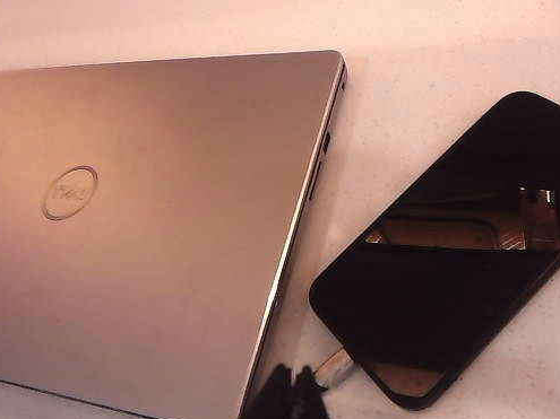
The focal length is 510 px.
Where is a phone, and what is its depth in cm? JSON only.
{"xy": [441, 271], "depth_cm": 24.2}
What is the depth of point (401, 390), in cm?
22.1
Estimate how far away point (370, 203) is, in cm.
28.4
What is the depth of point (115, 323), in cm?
26.6
